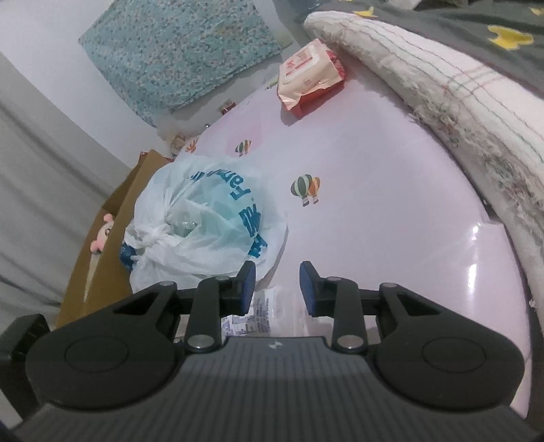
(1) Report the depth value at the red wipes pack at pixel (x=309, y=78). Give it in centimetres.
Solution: 35.2cm.
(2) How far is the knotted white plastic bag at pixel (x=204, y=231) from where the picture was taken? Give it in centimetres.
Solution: 23.1cm.
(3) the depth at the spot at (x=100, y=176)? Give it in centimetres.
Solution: 164.1cm.
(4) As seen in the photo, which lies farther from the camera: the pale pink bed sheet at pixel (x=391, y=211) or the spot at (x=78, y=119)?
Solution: The spot at (x=78, y=119).
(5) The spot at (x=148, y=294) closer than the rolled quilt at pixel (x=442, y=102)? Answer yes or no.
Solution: Yes.
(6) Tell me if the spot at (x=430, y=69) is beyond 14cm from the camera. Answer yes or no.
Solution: Yes.
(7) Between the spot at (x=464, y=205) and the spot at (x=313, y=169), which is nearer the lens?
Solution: The spot at (x=464, y=205).
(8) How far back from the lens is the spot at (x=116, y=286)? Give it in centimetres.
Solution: 27.0cm.
